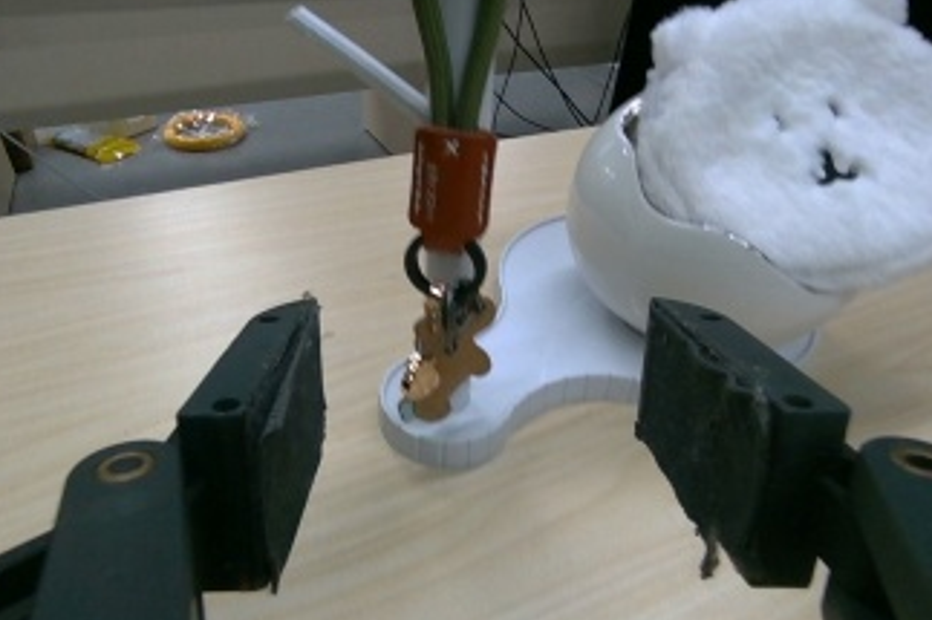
If a spotlight crossed the photo starting at the left edge, would it light the fluffy white plush before or after lighting the centre?
=> After
To put a marker next to the fluffy white plush on the side nearest the orange tag @ (454, 154), should it go on the right or left of the fluffy white plush in the photo?
=> Left
